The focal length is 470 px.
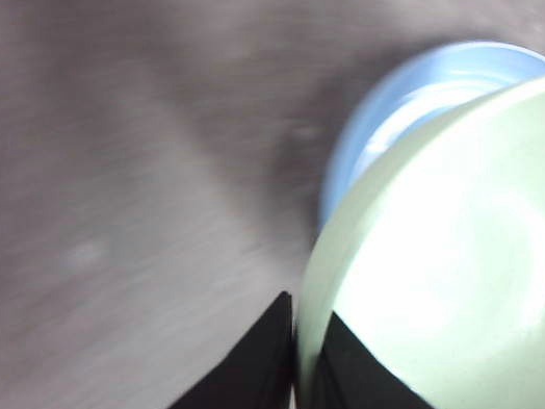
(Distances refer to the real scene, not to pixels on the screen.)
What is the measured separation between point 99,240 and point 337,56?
0.528 ft

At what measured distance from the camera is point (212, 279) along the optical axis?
248mm

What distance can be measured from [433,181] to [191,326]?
154mm

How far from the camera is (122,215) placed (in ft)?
0.786

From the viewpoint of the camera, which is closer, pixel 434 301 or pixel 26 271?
pixel 434 301

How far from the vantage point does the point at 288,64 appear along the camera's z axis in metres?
0.260

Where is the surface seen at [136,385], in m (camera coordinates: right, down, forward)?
(-0.066, 0.089, 0.239)

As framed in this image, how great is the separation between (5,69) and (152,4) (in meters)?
0.076

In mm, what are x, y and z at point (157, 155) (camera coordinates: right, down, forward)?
(-58, -25, 244)

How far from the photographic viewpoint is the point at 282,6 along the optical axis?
260mm

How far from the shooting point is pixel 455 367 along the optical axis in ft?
0.507

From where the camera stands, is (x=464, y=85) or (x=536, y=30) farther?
(x=536, y=30)

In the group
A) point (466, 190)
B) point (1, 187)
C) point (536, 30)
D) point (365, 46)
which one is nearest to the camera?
point (466, 190)

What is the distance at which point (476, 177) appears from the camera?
0.475 feet

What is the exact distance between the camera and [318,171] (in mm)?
261

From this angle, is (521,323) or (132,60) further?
(132,60)

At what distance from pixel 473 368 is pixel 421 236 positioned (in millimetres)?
48

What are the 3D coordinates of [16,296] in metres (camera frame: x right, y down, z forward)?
(-0.119, 0.042, 0.229)

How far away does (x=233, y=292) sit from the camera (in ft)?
0.822

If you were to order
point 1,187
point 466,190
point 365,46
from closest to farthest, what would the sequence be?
point 466,190
point 1,187
point 365,46

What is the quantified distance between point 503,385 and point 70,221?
19.8 centimetres

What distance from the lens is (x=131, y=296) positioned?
24.0 cm

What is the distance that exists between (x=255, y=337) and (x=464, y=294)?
90 mm
